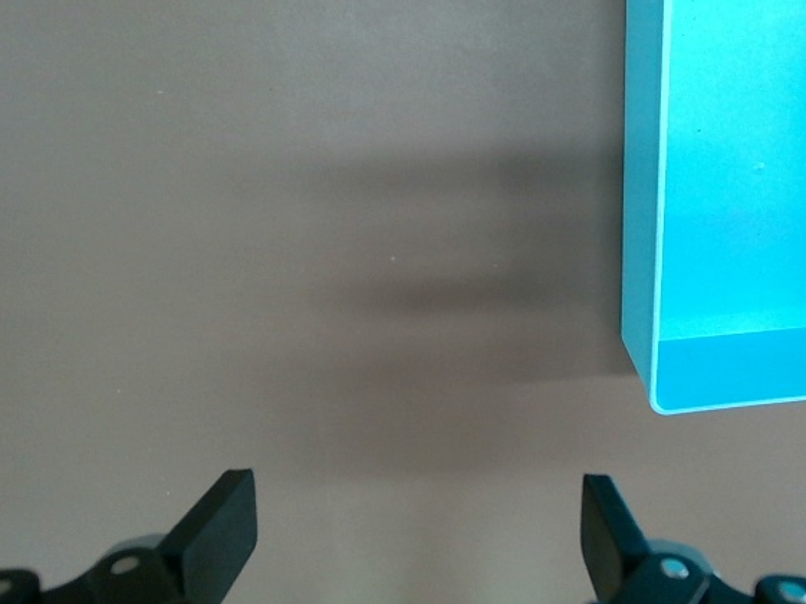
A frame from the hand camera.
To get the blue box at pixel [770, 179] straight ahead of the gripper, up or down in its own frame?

up

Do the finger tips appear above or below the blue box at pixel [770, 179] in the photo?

below

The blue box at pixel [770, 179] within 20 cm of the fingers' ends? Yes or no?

no

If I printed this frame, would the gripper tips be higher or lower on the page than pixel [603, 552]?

higher

